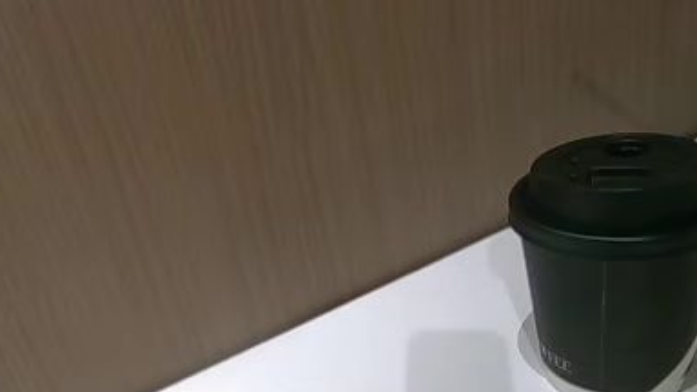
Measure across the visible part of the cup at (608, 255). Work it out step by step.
Physical size ≈ 12.0 cm
Endpoints: (560, 388), (653, 134)
Apparent size = √((653 − 560)² + (388 − 134)²) = 270 px
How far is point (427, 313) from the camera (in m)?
0.42
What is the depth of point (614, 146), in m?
0.31
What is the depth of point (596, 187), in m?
0.28
